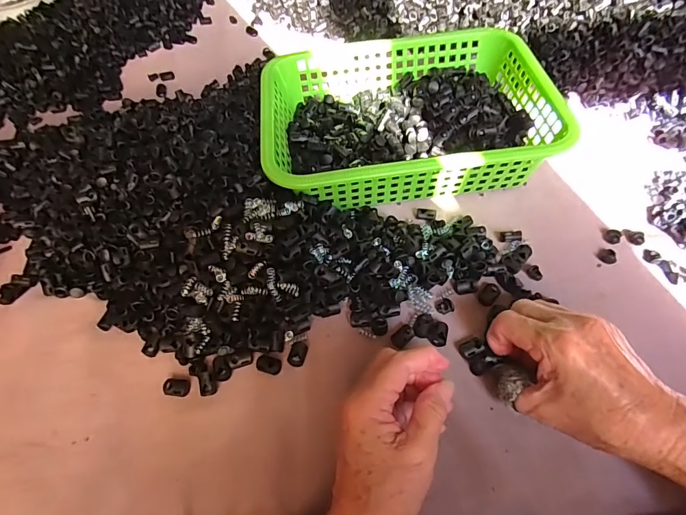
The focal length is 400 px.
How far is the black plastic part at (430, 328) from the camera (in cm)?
34.9
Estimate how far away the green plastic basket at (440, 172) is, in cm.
44.7
